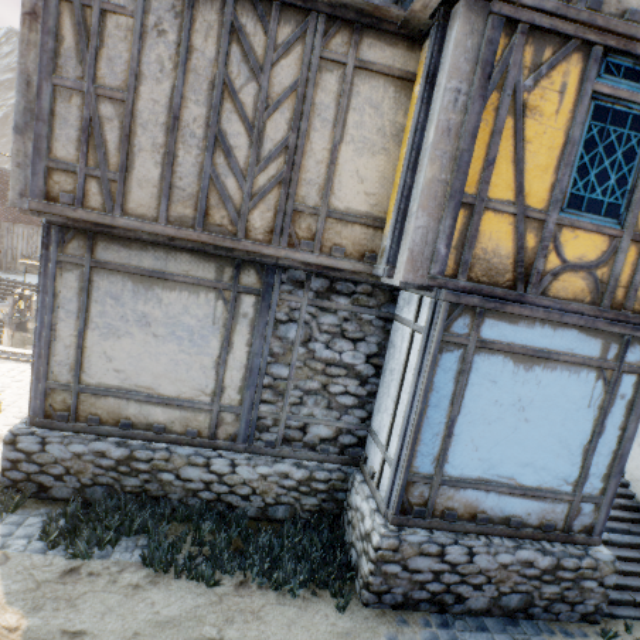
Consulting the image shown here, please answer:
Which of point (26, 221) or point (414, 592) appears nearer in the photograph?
point (414, 592)

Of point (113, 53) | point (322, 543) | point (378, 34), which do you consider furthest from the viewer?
point (322, 543)

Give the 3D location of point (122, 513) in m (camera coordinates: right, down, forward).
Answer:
(-2.80, 2.75, 6.24)

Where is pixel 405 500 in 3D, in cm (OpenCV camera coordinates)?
(108, 229, 562)

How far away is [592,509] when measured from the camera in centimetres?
601

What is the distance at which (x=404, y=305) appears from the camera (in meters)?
6.52

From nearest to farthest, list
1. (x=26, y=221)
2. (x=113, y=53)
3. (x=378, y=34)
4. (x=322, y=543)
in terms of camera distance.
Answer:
(x=113, y=53)
(x=378, y=34)
(x=322, y=543)
(x=26, y=221)

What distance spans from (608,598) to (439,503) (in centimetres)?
273

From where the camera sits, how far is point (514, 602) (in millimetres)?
5744

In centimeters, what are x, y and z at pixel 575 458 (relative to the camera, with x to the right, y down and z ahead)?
(332, 180, 585)

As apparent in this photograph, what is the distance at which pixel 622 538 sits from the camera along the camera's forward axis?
23.1 feet

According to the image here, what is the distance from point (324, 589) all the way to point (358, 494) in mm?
1313

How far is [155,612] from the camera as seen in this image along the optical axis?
478 cm

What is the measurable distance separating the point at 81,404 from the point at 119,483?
4.20 ft

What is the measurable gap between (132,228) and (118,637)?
4489 millimetres

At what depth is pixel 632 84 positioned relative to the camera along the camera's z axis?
5287 millimetres

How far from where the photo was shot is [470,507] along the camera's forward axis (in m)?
5.76

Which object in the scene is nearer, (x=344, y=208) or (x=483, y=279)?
(x=483, y=279)

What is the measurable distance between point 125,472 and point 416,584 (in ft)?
14.1

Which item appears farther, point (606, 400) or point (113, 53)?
point (606, 400)

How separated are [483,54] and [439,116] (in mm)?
746

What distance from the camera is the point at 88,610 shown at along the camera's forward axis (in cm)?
463

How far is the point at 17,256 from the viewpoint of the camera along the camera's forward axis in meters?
27.5
